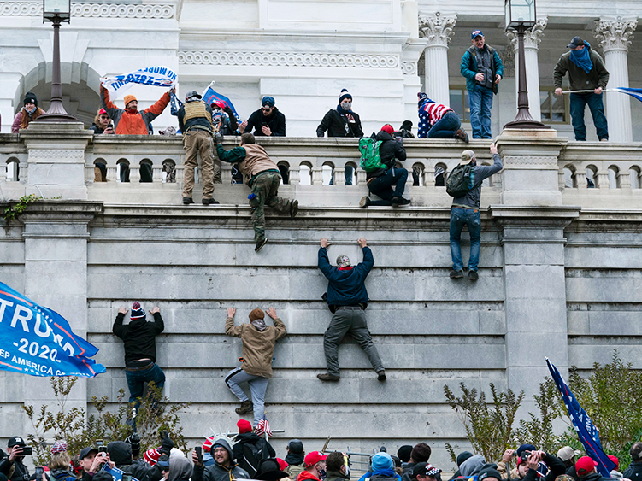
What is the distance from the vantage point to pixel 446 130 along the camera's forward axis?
79.0ft

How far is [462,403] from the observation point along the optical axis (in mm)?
21415

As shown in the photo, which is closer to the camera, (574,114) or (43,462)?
(43,462)

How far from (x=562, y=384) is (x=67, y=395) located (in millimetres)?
8670

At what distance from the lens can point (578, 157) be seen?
23793 millimetres

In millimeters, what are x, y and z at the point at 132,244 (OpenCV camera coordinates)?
(-3264, 74, 22513)

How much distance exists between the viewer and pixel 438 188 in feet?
76.8

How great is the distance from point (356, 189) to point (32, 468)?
742 cm

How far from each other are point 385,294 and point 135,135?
17.2ft

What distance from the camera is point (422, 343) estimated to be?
891 inches

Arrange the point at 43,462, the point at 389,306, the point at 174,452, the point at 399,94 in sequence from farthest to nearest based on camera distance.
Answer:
1. the point at 399,94
2. the point at 389,306
3. the point at 43,462
4. the point at 174,452

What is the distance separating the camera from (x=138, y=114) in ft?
81.3

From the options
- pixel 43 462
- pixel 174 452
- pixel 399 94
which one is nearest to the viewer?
pixel 174 452

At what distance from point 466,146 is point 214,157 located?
454cm

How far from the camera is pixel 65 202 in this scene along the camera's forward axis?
72.8 ft

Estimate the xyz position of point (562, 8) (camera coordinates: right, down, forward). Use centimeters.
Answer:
(921, -886, 5002)

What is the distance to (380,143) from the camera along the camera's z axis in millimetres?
22912

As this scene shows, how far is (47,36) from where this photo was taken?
3251 cm

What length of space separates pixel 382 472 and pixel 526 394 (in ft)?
26.5

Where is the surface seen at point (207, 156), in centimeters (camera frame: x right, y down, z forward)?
(-197, -145, 2252)

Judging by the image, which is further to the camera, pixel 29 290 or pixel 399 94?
pixel 399 94

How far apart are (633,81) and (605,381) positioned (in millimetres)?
34840

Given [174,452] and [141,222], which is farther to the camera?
[141,222]
